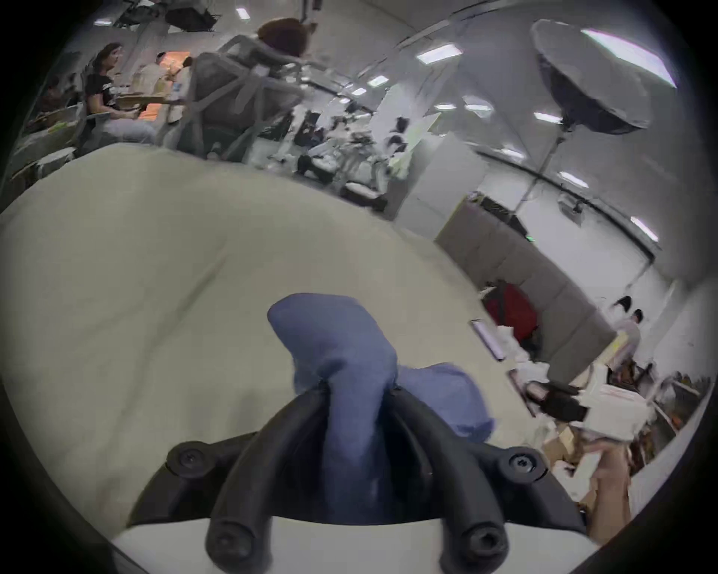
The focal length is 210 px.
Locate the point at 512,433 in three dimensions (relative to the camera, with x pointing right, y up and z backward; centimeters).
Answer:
(34.2, -32.8, -32.2)

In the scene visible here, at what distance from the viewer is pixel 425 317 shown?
508 mm

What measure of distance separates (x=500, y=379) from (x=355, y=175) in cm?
416.0

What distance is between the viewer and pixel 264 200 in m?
0.58

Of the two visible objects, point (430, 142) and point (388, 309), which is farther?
point (430, 142)

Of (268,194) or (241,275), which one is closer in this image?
(241,275)

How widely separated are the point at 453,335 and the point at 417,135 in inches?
153.85

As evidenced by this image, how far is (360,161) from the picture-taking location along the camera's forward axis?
3565 mm

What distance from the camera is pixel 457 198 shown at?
10.231 feet

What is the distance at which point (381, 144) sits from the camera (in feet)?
8.11

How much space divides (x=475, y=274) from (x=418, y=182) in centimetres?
247.4

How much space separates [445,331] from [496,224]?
797 millimetres

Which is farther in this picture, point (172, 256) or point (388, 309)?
point (388, 309)

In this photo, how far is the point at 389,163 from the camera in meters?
2.74

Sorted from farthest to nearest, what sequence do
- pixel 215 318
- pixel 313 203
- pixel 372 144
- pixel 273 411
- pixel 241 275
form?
pixel 372 144
pixel 313 203
pixel 241 275
pixel 215 318
pixel 273 411

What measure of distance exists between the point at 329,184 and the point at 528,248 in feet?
11.08

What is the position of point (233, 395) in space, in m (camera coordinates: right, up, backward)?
(-0.130, -0.112, -0.177)

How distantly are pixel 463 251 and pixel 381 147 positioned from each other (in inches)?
86.70

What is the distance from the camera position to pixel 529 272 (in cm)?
75.5

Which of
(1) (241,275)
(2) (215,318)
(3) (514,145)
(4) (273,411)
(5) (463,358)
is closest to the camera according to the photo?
(4) (273,411)

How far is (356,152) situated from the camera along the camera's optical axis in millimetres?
3458

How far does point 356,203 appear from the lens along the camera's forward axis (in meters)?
2.89

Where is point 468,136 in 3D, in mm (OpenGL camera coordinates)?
(4708, 6548, -6945)
